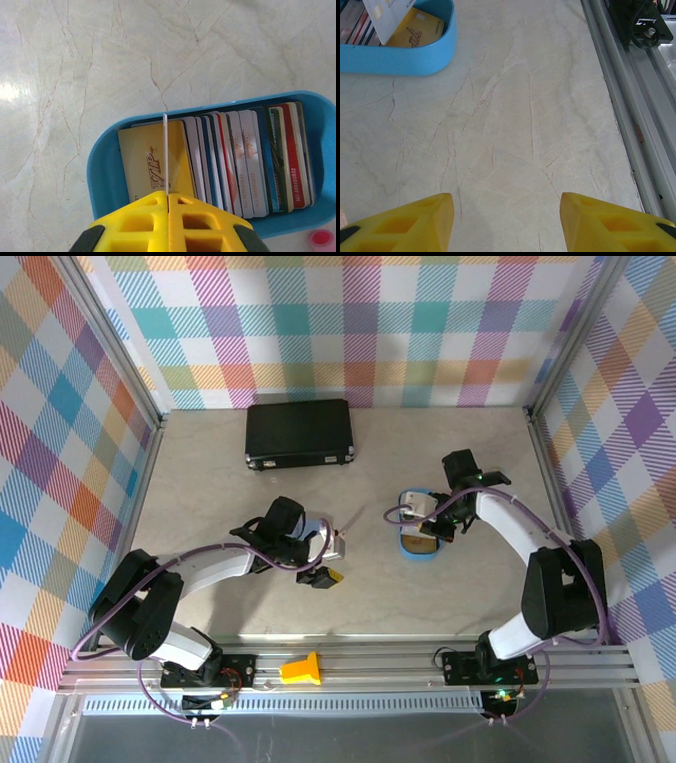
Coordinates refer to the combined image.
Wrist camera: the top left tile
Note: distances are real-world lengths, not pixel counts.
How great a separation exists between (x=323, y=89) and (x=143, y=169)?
185 mm

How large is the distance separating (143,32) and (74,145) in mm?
115

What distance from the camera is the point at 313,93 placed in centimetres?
14.7

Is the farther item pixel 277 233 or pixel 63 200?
pixel 63 200

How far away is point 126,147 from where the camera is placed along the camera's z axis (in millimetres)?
165

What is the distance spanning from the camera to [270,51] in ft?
0.624

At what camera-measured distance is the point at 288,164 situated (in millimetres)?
163

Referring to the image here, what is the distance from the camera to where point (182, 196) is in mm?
84

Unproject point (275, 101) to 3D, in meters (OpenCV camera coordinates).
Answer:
(0.088, -0.020, 0.164)

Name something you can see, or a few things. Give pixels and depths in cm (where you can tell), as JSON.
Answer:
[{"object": "gold VIP card", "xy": [150, 167], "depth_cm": 16.2}, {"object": "white card", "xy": [166, 147]}, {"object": "blue oval tray", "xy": [105, 173], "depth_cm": 15.8}, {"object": "credit cards", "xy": [247, 157], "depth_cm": 16.0}]

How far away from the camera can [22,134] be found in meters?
0.171

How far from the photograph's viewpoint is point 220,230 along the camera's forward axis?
60 millimetres

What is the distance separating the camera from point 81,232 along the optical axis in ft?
0.580

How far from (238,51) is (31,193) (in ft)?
0.723

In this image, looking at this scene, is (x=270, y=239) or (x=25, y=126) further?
(x=270, y=239)

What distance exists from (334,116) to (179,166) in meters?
0.121

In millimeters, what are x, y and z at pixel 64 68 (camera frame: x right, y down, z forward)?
(-86, -50, 173)

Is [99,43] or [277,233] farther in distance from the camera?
[99,43]
